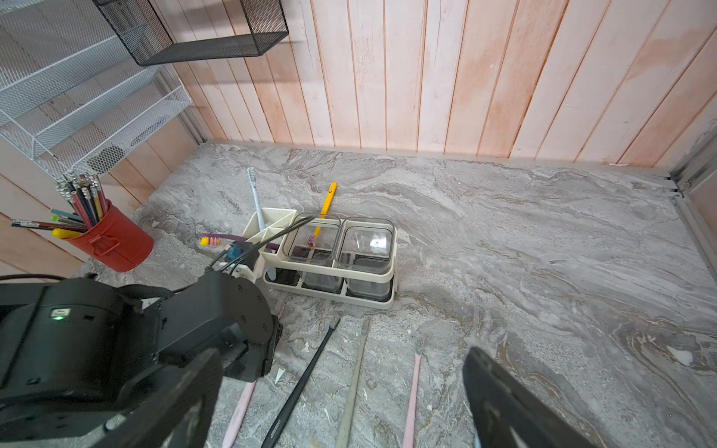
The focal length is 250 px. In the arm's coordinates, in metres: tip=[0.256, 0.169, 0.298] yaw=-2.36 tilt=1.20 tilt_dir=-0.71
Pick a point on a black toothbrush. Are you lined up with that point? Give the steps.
Black toothbrush: at (280, 423)
Going straight down, the gripper lands at: (389, 431)
Error right in the image ≈ -0.140 m
Error up in the image ≈ 0.007 m
Image right, in the arm's axes = (cos(yaw), sin(yaw)) = (cos(-2.36), sin(-2.36)) = (-0.710, -0.704)
Image up, in the arm's axes = (-sin(yaw), cos(yaw)) = (0.704, -0.710)
Move = error right × image right + error up × image up = -0.140 × (-0.710, -0.704) + 0.007 × (0.704, -0.710) = (0.104, 0.094) m
Target = tip + move = (0.256, 0.169) + (0.104, 0.094) = (0.360, 0.263) m
Distance to move = √(0.104² + 0.094²) = 0.140 m
Lined up (within 0.02 m)? 0.140 ≥ 0.02, so no
